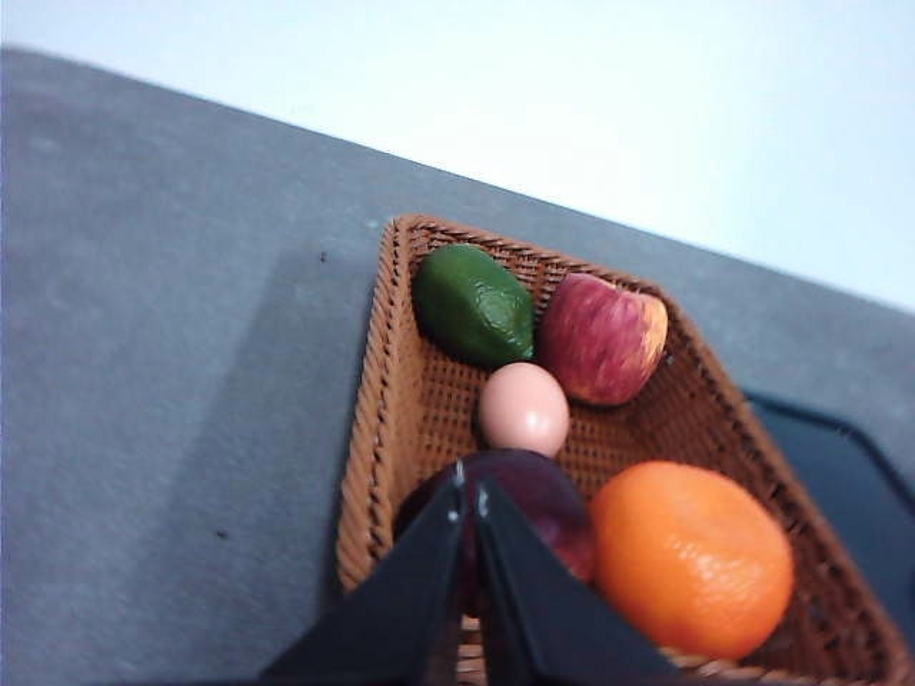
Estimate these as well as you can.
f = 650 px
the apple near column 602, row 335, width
0.068 meters.
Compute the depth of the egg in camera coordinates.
0.303 meters.
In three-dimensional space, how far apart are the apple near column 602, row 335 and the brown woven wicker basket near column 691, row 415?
0.065 meters.
